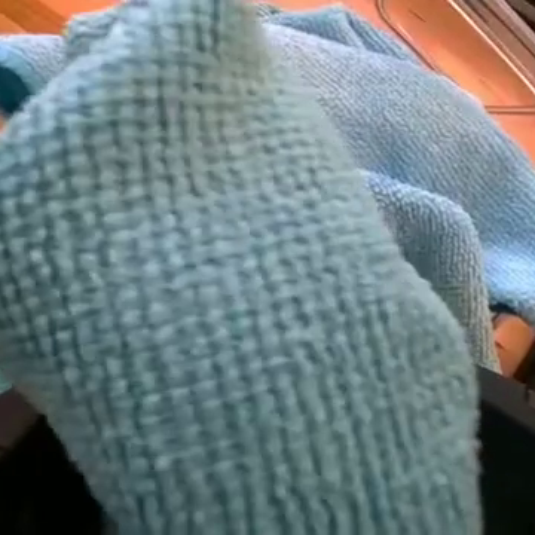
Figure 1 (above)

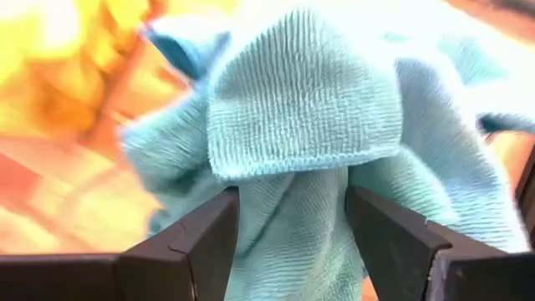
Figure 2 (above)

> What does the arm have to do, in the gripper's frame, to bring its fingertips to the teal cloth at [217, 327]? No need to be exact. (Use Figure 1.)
Estimate: 9mm left, 30mm up and 45mm back.
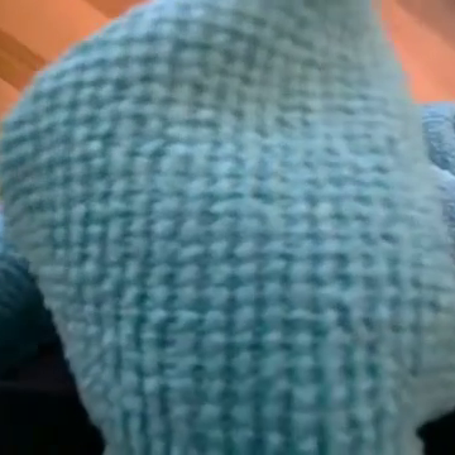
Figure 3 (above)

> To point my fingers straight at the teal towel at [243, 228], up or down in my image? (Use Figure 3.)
Needs to go up.
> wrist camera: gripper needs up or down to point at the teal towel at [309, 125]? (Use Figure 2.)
Up, as the camera sees it.
